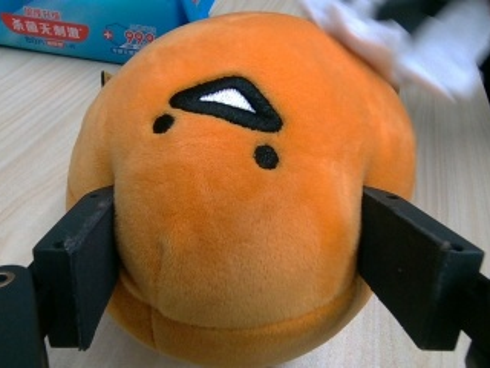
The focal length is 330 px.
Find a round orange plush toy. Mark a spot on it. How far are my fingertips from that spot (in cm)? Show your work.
Where the fingertips would meet: at (236, 206), depth: about 11.4 cm
Round orange plush toy: at (245, 126), depth: about 7.7 cm
Forward = object depth - fingertip depth = 7.7 - 11.4 = -3.7 cm
Right of the fingertips: about -0.1 cm
Down from the fingertips: about -2.1 cm
Straight-line distance = sqrt(forward^2 + right^2 + down^2) = sqrt((-3.7)^2 + (-0.1)^2 + (-2.1)^2) = 4.3 cm
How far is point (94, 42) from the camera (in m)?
0.241
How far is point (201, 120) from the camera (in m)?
0.078
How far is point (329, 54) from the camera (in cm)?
9.1
